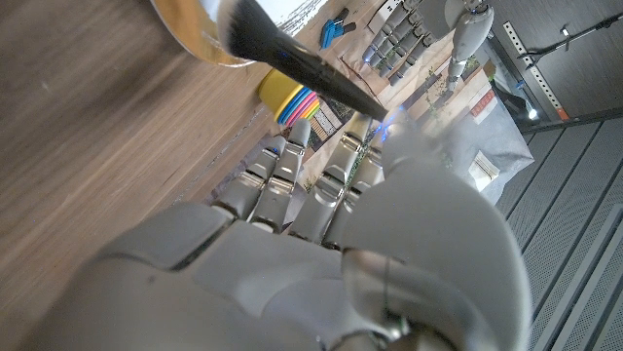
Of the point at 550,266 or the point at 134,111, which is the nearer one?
the point at 134,111

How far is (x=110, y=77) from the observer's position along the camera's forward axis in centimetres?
12.0

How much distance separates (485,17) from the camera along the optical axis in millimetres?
286

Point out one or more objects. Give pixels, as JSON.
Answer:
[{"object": "brush", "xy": [293, 60]}]

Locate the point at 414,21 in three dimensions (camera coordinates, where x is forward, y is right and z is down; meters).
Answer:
(0.350, 0.160, -0.241)

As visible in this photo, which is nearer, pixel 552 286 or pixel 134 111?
pixel 134 111

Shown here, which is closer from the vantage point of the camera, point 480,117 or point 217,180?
point 217,180

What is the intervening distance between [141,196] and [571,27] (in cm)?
234.7

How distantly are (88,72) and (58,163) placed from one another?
6.5 cm

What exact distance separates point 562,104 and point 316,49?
230.3cm

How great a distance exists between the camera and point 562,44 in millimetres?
1448

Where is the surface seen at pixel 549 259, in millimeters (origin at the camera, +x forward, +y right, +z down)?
(1272, 1378, 416)

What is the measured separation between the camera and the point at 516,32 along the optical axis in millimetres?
1569

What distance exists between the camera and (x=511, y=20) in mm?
1547

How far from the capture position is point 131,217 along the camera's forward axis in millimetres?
291

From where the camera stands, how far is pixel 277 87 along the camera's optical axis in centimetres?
31.6

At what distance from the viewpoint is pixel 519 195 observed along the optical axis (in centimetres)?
163.4

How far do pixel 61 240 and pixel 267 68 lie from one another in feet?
0.899
